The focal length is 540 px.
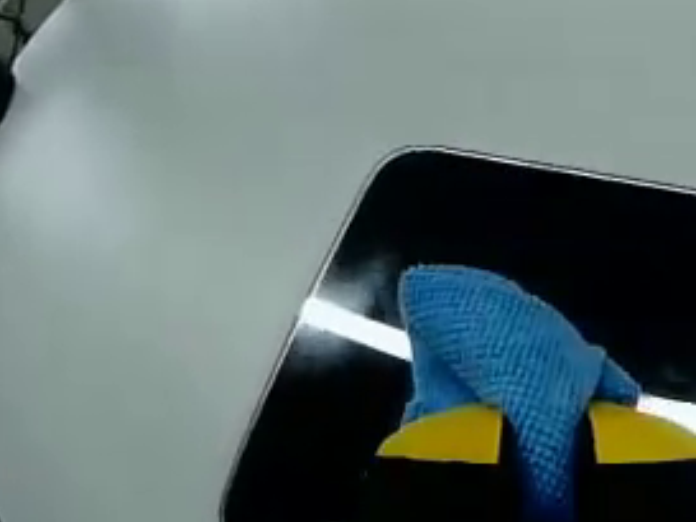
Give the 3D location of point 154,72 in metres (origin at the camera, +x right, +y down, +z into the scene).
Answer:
(-0.143, -0.121, 0.343)

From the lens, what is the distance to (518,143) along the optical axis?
181 millimetres

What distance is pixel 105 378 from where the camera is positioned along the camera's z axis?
228 millimetres

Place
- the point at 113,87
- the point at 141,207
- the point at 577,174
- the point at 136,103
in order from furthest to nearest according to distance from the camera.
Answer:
1. the point at 113,87
2. the point at 136,103
3. the point at 141,207
4. the point at 577,174

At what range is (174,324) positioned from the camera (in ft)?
0.724

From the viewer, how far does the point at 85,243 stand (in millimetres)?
282

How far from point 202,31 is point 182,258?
0.612 ft

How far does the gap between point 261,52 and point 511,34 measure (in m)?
0.147

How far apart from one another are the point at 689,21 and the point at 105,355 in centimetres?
29.9

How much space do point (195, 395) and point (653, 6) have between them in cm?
24.9

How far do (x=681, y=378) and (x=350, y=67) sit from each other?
0.654 feet

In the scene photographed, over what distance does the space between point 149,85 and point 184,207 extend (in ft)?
0.444

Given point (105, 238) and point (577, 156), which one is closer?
point (577, 156)

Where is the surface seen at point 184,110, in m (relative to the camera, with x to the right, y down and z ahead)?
(-0.099, -0.081, 0.295)

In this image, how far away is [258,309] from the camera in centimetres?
20.3

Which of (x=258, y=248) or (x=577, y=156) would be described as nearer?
(x=577, y=156)

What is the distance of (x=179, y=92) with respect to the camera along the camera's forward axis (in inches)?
12.21

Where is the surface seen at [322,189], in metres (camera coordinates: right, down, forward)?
(-0.010, -0.028, 0.215)

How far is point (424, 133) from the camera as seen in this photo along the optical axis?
20.4cm

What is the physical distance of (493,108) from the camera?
0.195m

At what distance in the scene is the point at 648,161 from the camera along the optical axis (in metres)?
0.153

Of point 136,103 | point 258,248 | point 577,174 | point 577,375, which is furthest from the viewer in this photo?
point 136,103

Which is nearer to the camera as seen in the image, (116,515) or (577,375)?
(577,375)
